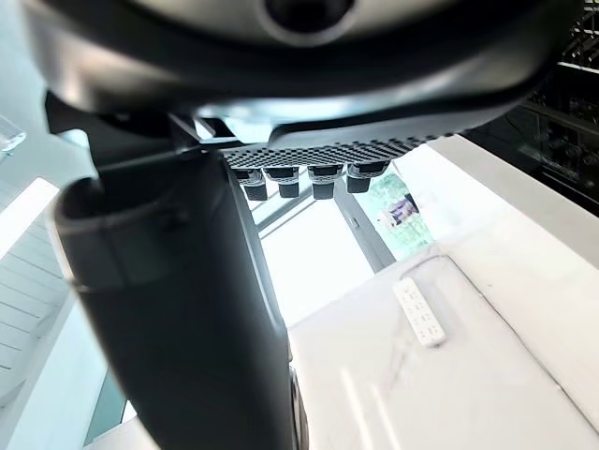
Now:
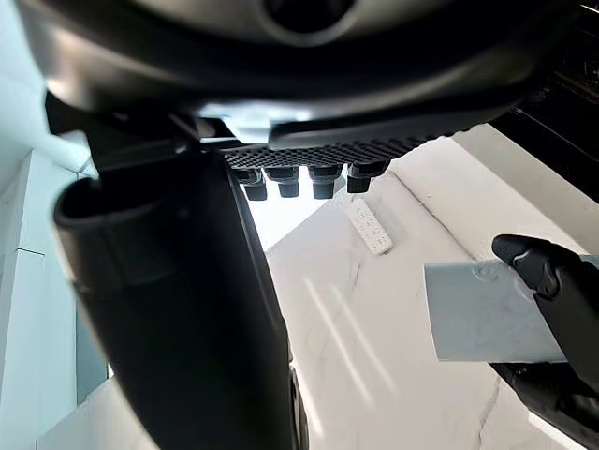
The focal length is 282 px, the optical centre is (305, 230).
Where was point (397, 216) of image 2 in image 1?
[452, 305]
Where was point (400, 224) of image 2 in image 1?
[455, 316]
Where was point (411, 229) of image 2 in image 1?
[469, 323]
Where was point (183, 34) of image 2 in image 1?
on the gripper
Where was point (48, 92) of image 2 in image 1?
on the gripper
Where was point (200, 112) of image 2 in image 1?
on the gripper
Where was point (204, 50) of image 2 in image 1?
on the gripper
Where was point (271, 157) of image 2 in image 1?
on the gripper
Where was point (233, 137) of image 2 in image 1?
on the gripper
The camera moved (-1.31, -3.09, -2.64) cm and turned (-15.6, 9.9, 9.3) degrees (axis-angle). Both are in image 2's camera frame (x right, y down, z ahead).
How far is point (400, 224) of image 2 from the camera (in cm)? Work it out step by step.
Match in image 1: (455, 316)
Lens distortion: small
With the camera's turn undone = (455, 316) rotated by (15.6, -9.9, -9.3) degrees = (398, 215)
Disparity in y = 215 - 224 = -9 px, too small to triangulate
Depth ≈ 89.1 cm
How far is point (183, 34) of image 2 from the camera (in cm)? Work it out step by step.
Match in image 1: it moves with the camera, so can't triangulate
Depth ≈ 4.1 cm
